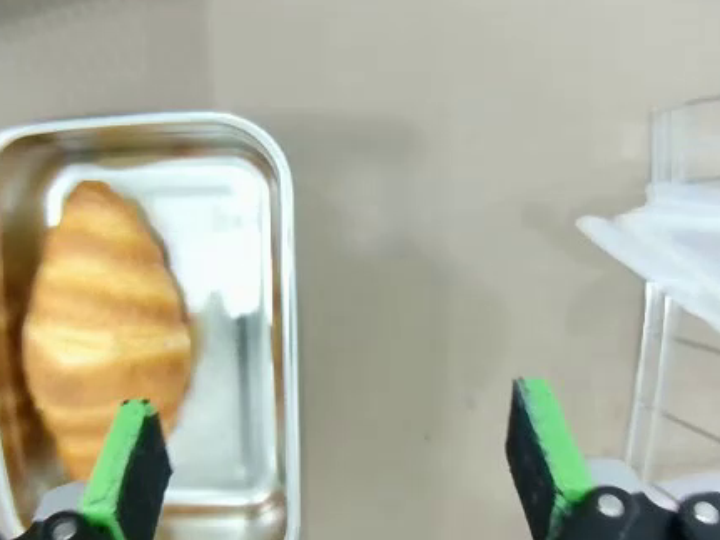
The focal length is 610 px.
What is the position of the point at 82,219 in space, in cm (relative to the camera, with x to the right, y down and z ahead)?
(-11.2, -2.0, 22.8)

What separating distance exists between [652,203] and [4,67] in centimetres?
33.1

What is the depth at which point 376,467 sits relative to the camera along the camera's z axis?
0.909 feet

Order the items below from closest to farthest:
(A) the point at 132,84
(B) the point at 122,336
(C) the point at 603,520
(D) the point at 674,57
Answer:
(C) the point at 603,520 → (B) the point at 122,336 → (A) the point at 132,84 → (D) the point at 674,57

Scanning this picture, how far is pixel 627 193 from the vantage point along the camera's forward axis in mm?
282

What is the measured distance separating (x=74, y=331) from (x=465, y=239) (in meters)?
0.174

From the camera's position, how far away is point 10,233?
0.236m

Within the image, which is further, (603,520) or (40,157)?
(40,157)

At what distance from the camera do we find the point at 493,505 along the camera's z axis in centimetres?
28.4

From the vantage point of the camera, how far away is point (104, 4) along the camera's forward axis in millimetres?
253

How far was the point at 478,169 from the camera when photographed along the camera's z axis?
0.274 m

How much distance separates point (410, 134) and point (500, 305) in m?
0.089

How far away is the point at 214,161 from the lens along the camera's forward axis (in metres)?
0.263

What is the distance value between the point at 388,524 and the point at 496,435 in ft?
0.225

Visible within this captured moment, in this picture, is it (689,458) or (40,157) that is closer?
(40,157)

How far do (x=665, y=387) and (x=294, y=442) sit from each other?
0.194 m

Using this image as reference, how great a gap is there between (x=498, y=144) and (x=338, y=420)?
5.82 inches

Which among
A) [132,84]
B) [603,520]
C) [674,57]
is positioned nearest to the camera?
[603,520]

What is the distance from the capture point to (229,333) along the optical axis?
268mm

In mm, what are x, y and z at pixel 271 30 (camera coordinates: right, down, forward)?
(-40, -109, 261)

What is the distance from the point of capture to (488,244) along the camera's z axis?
0.277 meters

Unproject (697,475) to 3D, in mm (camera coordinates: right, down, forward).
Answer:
(193, 117, 296)
